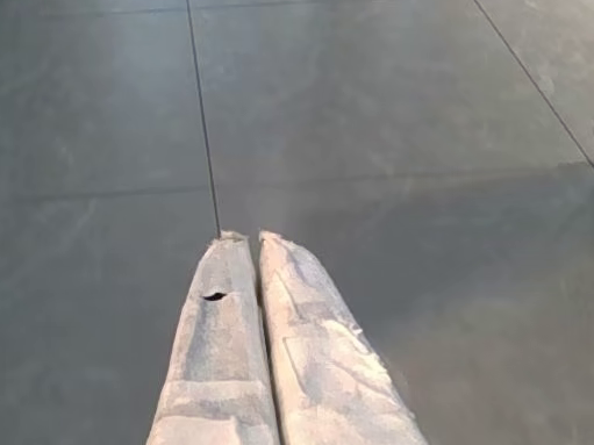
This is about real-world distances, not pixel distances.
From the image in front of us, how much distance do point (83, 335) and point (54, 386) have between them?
0.289ft

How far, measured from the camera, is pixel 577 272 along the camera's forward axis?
1123 mm

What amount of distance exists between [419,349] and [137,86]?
0.758 metres

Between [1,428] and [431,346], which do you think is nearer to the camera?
[1,428]

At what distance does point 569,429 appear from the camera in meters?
0.918

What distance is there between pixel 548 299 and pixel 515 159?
0.316 metres

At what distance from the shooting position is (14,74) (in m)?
1.441

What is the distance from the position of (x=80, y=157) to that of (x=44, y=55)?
0.365 metres

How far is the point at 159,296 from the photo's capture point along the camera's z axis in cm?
102.3

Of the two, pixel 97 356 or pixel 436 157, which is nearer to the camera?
pixel 97 356

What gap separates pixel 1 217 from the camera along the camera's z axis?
3.683 feet

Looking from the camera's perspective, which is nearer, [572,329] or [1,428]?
[1,428]

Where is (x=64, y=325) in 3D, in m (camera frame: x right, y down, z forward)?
(-0.311, 0.138, 0.969)

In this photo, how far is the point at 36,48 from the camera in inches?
59.98

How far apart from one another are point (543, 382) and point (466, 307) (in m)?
0.142

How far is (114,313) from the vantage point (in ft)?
3.262

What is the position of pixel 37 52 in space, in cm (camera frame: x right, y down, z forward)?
(-52.7, -34.3, 150.7)

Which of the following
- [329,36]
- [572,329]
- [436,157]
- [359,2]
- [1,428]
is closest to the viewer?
[1,428]

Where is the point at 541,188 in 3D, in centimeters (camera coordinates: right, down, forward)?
(37.5, -4.8, 126.7)

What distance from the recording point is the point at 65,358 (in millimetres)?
929

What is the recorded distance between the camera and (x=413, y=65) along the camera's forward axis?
1541 millimetres

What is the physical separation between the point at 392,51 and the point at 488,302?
682 millimetres

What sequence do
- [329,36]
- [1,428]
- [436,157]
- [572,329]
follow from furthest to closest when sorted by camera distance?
[329,36], [436,157], [572,329], [1,428]
